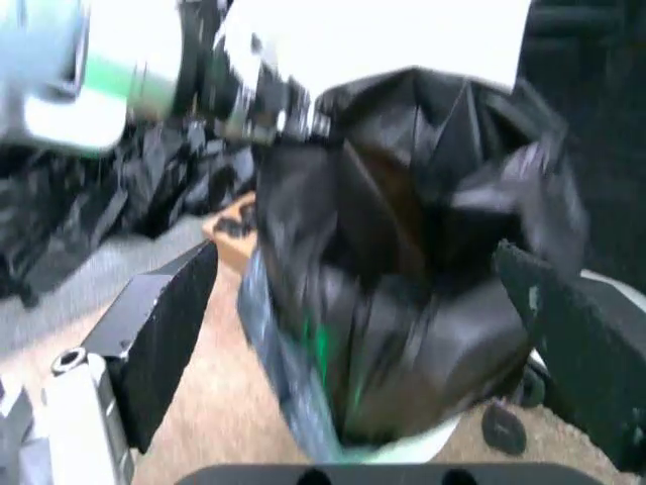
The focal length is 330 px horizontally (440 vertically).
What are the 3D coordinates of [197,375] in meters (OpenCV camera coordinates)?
(-0.225, 0.181, 0.605)

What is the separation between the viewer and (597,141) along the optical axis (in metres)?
0.382

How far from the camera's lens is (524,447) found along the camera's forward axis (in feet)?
1.654

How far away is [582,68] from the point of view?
37.3 cm

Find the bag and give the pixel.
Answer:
[403,294]

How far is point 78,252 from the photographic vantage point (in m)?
0.865

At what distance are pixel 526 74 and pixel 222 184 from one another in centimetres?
80.2

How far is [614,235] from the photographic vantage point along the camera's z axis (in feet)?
1.293

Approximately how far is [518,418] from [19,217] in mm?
1128

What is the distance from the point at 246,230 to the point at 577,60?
67.2cm

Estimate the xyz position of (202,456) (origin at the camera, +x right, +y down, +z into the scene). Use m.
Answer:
(-0.179, 0.243, 0.501)

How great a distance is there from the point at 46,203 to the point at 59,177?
59 millimetres

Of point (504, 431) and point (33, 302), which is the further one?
point (33, 302)

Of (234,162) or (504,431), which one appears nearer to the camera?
(504,431)

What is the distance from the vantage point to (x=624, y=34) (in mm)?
343

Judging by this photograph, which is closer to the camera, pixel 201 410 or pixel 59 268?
pixel 201 410

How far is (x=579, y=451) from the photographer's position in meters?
0.493

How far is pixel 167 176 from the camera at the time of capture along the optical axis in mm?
957
